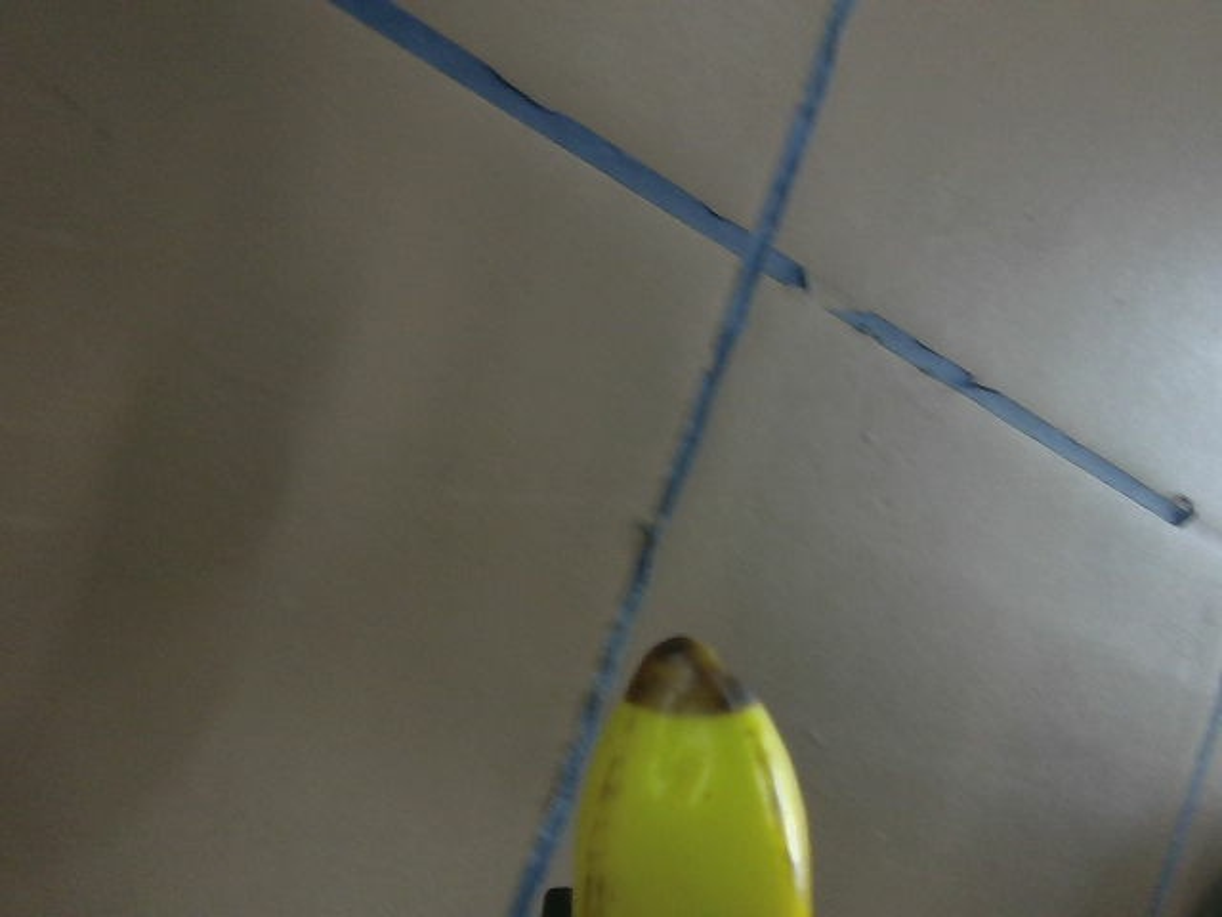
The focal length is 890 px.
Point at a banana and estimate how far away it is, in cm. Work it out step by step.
Pixel: (690, 816)
Edges: (589, 776), (795, 776)
Size in pixels = 795 - 589 = 206 px
Physical size: about 3.4 cm
Depth = focal length * physical size / size in pixels = 890 * 3.4 / 206 = 14.7 cm
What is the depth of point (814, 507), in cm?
35.7
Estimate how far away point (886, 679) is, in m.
0.388
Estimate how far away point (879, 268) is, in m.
0.357
